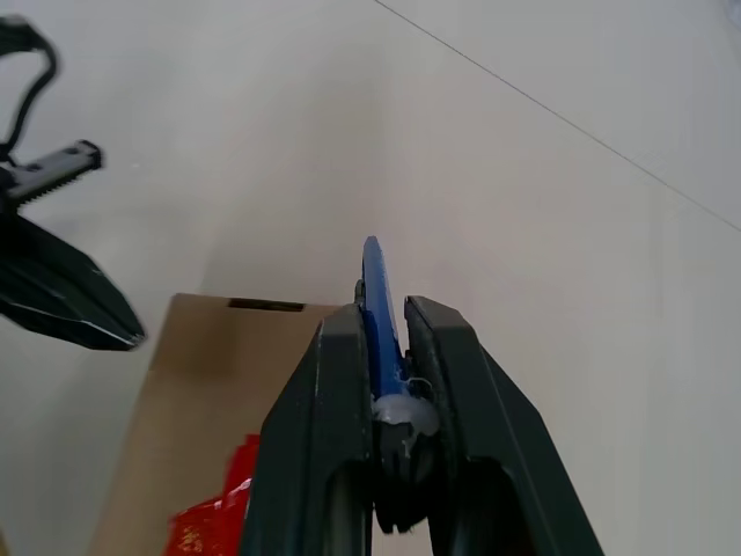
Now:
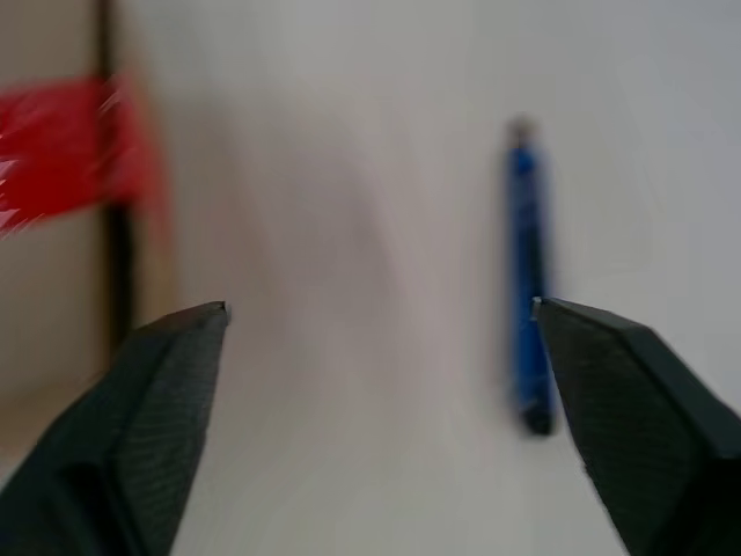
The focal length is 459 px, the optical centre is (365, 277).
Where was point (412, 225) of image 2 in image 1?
out of view
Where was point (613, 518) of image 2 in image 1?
on the gripper
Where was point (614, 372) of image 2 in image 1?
on the gripper
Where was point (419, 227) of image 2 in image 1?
out of view
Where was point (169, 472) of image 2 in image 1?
on the gripper
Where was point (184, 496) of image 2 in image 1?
on the gripper
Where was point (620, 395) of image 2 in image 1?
on the gripper
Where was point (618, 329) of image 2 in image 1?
on the gripper
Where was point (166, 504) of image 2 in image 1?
on the gripper
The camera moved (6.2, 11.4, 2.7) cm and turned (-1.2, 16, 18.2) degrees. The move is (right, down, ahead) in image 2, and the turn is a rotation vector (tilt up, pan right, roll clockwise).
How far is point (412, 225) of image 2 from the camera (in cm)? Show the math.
Match in image 1: out of view, so can't triangulate
Estimated depth ~ 17.4 cm
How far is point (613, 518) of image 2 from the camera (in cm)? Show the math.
Match in image 1: it moves with the camera, so can't triangulate
Estimated depth ~ 7.3 cm
